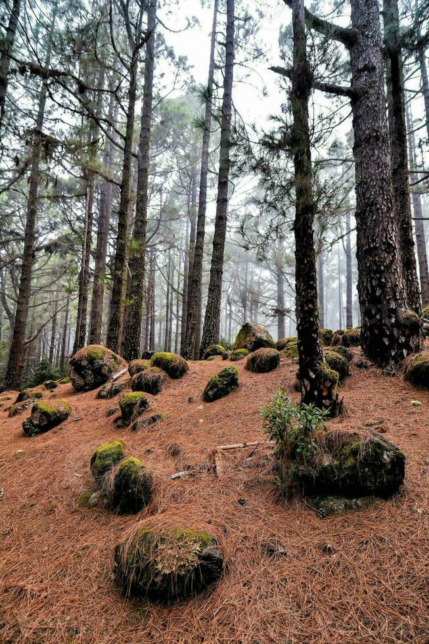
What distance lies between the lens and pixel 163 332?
3766 centimetres

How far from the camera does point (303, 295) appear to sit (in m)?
3.09

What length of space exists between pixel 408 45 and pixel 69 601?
30.2ft

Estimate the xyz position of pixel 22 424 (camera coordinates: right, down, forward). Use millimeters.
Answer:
(-3192, 1694, 4637)

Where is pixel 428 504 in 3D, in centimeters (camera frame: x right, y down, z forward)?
(142, 121, 186)

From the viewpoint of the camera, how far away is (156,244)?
39.8 feet

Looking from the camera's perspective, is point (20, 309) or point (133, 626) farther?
point (20, 309)

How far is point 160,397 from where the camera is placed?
4.70 meters

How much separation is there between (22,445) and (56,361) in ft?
76.9

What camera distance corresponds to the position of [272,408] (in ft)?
8.10

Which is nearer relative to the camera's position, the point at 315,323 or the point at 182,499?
the point at 182,499

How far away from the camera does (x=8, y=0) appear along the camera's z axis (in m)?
4.45

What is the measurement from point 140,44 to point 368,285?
7006 millimetres

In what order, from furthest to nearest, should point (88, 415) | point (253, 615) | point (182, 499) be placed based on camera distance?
point (88, 415)
point (182, 499)
point (253, 615)

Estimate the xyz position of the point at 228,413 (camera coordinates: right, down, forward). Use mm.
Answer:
(188, 1246, 3801)

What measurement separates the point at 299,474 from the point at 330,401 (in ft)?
3.45

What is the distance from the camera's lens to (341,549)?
1.69 meters

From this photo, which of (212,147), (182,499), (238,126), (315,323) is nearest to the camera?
(182,499)

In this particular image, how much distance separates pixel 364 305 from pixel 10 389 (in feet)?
34.6

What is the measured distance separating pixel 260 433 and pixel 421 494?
1.49 m

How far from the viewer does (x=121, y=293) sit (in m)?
7.60

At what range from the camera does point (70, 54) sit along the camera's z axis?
576 centimetres

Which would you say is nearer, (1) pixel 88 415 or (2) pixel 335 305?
(1) pixel 88 415
